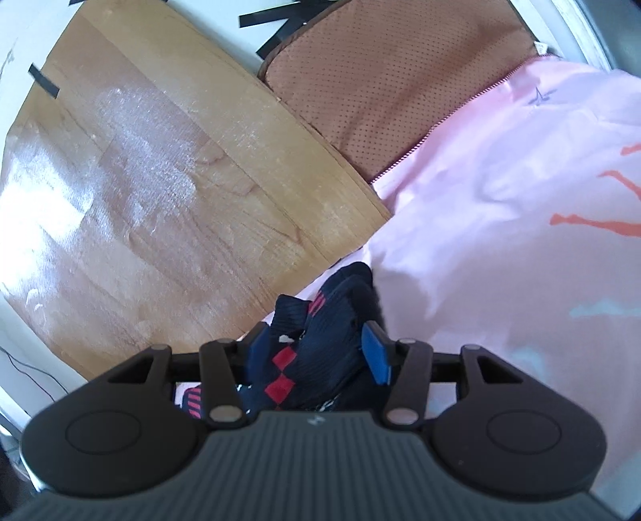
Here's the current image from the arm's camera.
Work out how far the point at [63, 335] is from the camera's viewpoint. 17.4 in
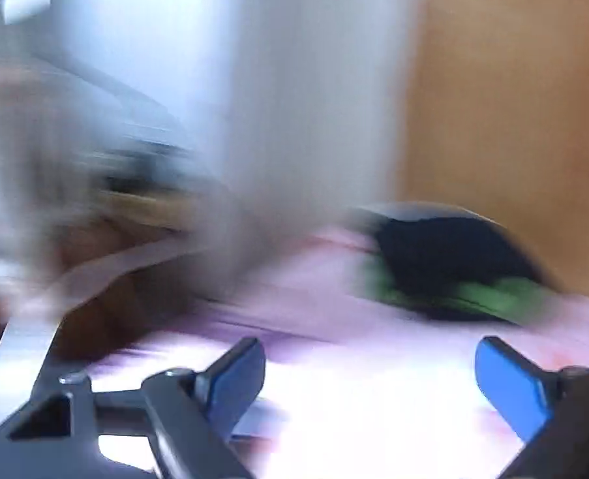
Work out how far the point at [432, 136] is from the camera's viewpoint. 23.9 in
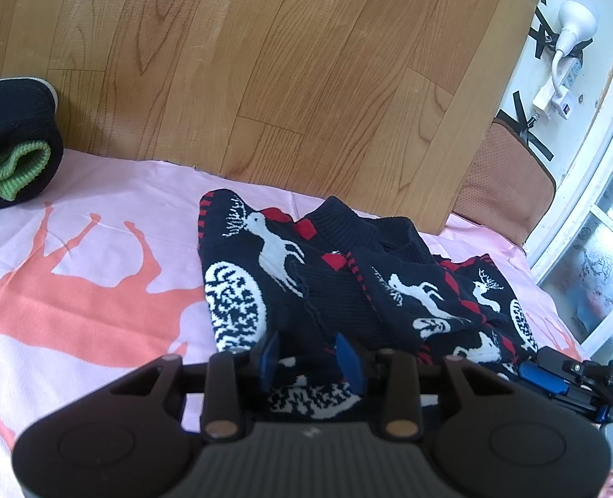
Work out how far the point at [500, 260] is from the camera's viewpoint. 21.2 in
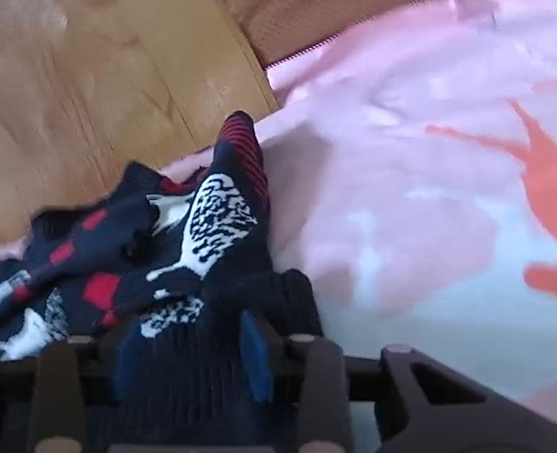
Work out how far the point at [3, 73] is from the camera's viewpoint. 15.8 in
